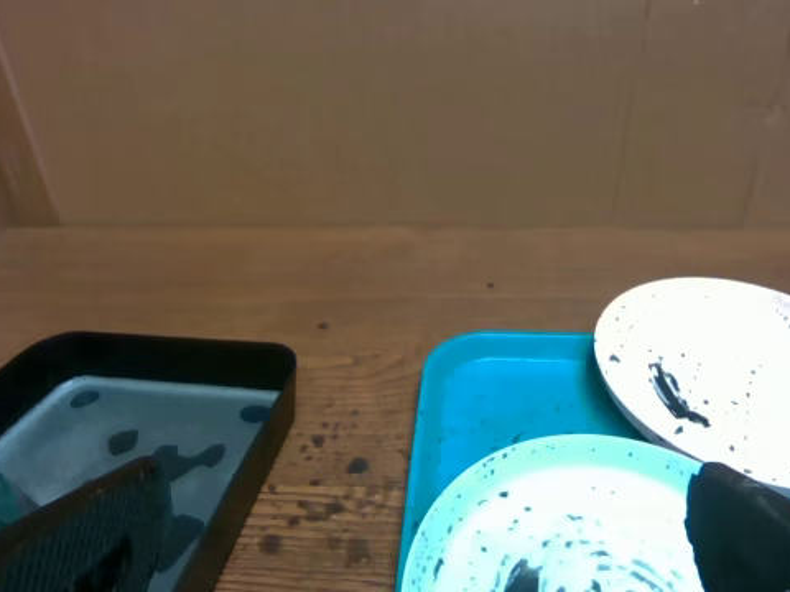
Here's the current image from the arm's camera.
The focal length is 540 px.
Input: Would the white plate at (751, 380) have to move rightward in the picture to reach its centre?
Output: No
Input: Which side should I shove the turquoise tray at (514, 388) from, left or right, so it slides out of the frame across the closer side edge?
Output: Left
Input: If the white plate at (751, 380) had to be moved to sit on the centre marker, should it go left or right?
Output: Left
